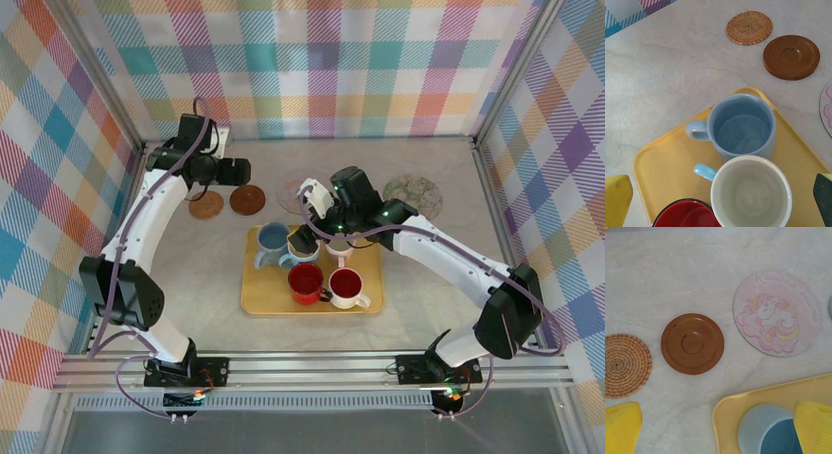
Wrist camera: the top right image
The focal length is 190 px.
how far is the yellow tray at pixel x=661, y=160 from the white cup at pixel x=751, y=194 in real life
I need it in mm.
166 mm.
Could you estimate how far the spot at x=772, y=212 is from the camera, in mm?
248 mm.
How far away from the viewer does the blue cup at pixel x=743, y=127 sit, in mm?
325 mm.
How far away does the red cup at pixel x=684, y=215 sit from the point where this was shot, in mm?
268 mm.
Identify whichever of the spot at x=653, y=57 and the spot at x=802, y=42 lies farther from the camera.
The spot at x=653, y=57.
